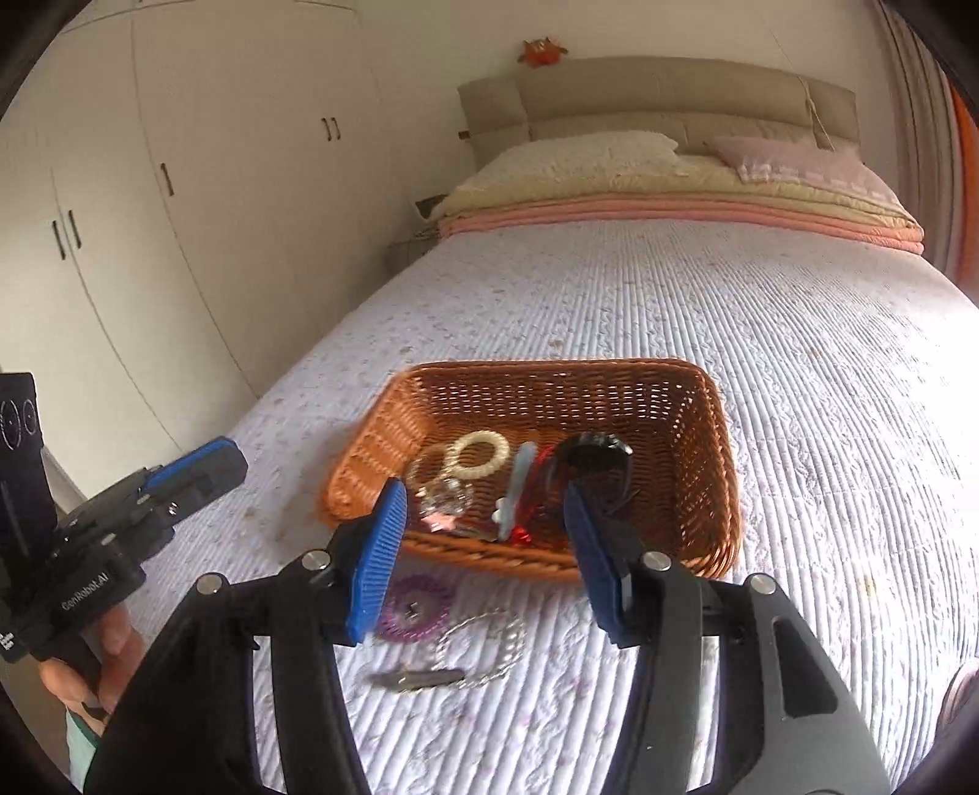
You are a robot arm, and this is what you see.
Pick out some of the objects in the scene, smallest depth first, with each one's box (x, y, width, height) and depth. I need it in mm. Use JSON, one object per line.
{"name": "white beaded bracelet", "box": [433, 609, 93, 80], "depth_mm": 209}
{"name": "purple hair tie", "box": [378, 574, 76, 69], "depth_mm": 233}
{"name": "brown wicker basket", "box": [321, 360, 420, 221], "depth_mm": 233}
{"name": "dark hair clip", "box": [543, 431, 92, 83], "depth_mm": 253}
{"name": "light blue hair clip", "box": [491, 442, 47, 99], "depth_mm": 262}
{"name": "red hair accessory", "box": [509, 445, 47, 101], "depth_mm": 268}
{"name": "white beaded bracelet", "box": [444, 430, 66, 50], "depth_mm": 303}
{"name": "folded yellow blanket", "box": [440, 194, 483, 61], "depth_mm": 924}
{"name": "white pillow", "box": [460, 130, 226, 60], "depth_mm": 926}

